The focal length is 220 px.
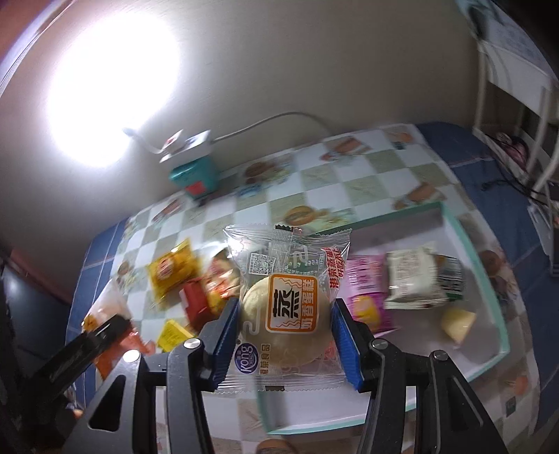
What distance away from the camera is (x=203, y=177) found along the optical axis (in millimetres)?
409

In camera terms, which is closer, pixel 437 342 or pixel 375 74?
pixel 437 342

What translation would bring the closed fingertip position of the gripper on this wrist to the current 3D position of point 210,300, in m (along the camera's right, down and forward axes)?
(-0.098, 0.036, 0.140)

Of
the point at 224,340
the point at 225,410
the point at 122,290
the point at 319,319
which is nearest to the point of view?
the point at 224,340

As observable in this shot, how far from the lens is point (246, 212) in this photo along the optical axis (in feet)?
1.248

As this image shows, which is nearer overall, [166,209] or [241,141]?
[241,141]

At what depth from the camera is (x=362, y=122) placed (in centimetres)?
40.4

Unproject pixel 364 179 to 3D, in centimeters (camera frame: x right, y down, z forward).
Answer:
(14.0, -11.6, 34.2)

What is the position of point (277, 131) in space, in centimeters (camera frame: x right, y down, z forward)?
(-1.3, -24.6, 41.5)

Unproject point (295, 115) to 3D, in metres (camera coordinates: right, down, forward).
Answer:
(0.026, -0.272, 0.389)

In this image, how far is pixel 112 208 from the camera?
50.6 centimetres

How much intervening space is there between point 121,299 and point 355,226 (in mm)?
286

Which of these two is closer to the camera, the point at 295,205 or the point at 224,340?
the point at 224,340

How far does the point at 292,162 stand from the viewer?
417 mm

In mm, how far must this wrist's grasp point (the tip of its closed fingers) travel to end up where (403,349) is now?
169

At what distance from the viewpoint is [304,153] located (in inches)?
16.41

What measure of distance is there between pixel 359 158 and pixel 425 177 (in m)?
0.133

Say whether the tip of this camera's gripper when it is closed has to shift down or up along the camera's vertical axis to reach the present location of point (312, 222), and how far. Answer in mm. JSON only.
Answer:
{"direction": "up", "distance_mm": 73}

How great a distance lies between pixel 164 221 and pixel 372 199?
446 millimetres

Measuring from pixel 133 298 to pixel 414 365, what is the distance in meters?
0.471

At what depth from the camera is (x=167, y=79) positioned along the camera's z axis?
0.919 ft

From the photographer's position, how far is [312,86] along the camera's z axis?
1.113ft

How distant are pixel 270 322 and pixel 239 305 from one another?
0.76 inches

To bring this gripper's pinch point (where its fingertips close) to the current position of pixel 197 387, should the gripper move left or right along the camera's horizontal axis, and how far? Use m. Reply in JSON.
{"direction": "left", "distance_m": 0.029}

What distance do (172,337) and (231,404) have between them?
131 mm

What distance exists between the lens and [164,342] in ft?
0.870

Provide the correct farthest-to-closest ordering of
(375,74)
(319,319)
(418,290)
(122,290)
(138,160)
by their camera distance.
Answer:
(138,160), (122,290), (375,74), (418,290), (319,319)
